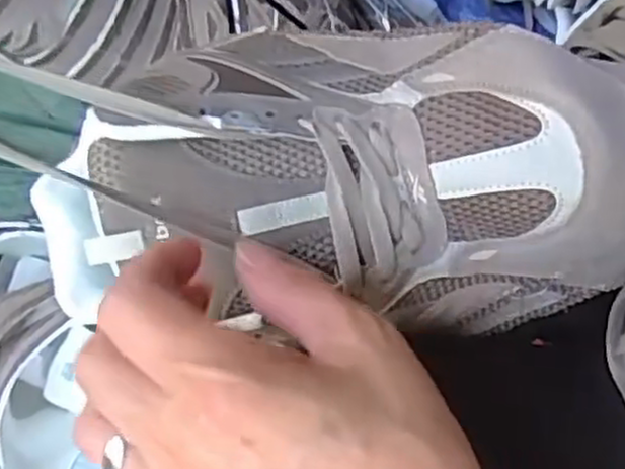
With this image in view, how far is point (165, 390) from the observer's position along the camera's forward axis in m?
0.209

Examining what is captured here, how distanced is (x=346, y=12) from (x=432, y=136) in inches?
17.76

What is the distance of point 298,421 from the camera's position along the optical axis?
0.198 m

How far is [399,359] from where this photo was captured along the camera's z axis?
0.712ft

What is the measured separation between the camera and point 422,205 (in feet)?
0.956

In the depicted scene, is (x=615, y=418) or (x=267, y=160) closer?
(x=267, y=160)

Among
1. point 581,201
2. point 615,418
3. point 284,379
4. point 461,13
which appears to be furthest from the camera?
point 461,13

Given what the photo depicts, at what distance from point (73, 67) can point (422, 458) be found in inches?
23.32

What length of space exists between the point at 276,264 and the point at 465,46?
4.94 inches

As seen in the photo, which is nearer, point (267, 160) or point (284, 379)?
point (284, 379)

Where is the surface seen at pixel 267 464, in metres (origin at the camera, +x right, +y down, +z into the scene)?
(-0.011, 0.060, 0.199)

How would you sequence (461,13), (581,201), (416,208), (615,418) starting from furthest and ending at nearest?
1. (461,13)
2. (615,418)
3. (416,208)
4. (581,201)

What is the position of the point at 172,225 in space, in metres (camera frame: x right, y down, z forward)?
(-0.050, -0.004, 0.278)

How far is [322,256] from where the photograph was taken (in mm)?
294

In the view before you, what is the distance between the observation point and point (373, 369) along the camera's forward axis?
21.2cm

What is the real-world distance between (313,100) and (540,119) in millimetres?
90

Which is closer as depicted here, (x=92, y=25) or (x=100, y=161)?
(x=100, y=161)

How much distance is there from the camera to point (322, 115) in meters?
0.293

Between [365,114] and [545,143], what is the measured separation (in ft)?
0.235

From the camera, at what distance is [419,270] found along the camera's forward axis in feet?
1.000

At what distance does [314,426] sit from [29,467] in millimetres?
563

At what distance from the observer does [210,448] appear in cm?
20.2

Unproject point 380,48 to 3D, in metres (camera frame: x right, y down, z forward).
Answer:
(0.031, -0.082, 0.324)
